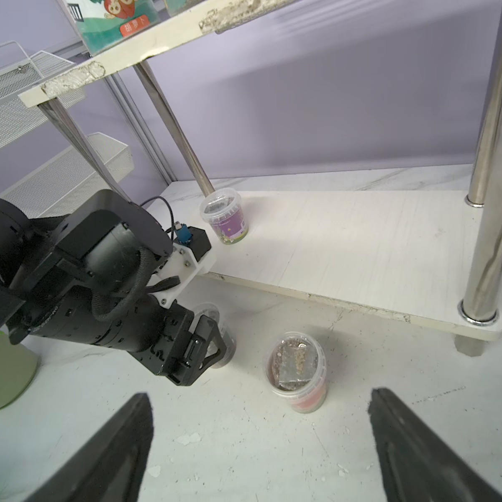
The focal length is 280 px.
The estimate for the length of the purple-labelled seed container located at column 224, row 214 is 3 inches.
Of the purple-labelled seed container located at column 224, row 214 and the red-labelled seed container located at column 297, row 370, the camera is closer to the red-labelled seed container.
